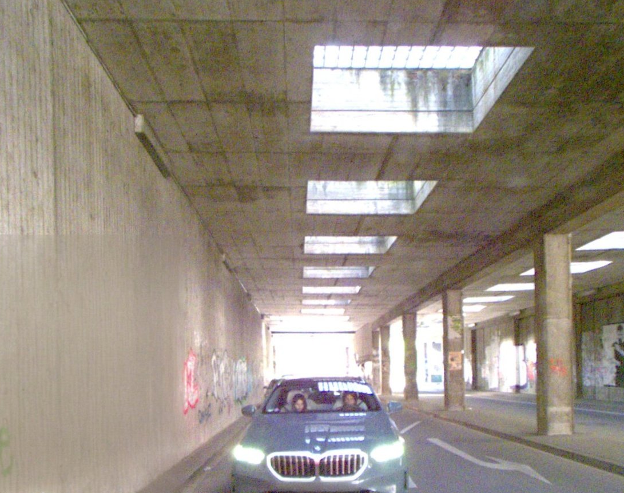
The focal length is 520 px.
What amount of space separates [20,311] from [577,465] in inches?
314

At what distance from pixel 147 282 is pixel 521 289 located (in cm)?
1913

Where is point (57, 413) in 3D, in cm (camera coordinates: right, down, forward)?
(-223, 142, 429)

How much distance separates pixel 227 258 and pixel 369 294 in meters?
8.86

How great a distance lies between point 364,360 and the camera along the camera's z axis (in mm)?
38959

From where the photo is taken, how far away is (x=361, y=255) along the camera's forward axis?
1518cm

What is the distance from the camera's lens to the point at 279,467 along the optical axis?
15.3ft

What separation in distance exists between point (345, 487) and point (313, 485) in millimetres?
452

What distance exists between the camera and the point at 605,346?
22.6m

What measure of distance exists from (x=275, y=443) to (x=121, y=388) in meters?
2.05

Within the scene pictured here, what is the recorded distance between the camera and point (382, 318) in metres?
31.3

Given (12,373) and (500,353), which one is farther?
(500,353)

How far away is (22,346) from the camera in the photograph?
3.88 metres

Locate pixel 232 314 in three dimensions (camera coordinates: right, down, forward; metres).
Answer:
(-2.55, 2.18, 16.48)

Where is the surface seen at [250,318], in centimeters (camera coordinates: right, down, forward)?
(-274, 319, 2281)

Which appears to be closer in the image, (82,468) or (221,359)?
(82,468)

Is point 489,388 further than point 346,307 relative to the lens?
Yes

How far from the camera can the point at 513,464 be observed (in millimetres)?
8256

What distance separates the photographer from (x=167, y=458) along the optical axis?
7.60 metres

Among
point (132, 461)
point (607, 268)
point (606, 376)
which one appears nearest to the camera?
point (132, 461)

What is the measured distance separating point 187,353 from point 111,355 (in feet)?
13.1

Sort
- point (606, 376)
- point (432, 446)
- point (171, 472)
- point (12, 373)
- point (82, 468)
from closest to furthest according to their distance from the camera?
point (12, 373) < point (82, 468) < point (171, 472) < point (432, 446) < point (606, 376)

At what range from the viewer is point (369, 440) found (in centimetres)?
514
